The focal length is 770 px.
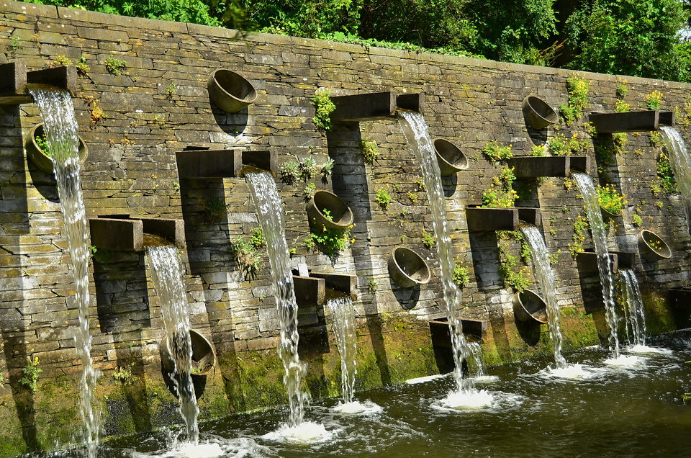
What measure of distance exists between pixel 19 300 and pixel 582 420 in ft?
16.8

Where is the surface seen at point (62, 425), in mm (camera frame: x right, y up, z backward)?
(-2372, -1643, -6478)

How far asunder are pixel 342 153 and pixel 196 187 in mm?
1996

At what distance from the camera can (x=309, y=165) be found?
8563mm

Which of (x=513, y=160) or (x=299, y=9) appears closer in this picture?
(x=513, y=160)

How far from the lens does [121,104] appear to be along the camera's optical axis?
7284 mm

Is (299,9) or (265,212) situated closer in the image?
(265,212)

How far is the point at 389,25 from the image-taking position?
14104 mm

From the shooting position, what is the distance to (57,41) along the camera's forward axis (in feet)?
22.7

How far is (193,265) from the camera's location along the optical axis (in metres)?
7.56

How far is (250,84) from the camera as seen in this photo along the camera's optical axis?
26.4 feet

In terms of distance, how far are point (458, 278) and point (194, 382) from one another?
386cm

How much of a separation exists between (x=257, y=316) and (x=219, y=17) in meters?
6.39

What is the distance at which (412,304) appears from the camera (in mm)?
9205

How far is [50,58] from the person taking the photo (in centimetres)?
687

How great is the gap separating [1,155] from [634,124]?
8.73 metres

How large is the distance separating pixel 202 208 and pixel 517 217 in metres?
3.88

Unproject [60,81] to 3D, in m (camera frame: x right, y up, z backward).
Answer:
(-2.26, 1.18, -6.16)

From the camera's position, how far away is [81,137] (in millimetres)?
6990

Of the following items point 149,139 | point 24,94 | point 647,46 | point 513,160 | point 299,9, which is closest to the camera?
point 24,94

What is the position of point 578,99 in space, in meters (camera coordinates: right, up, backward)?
(3.58, 1.98, -11.79)

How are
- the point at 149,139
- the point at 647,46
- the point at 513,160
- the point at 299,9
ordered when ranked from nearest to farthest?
1. the point at 149,139
2. the point at 513,160
3. the point at 299,9
4. the point at 647,46
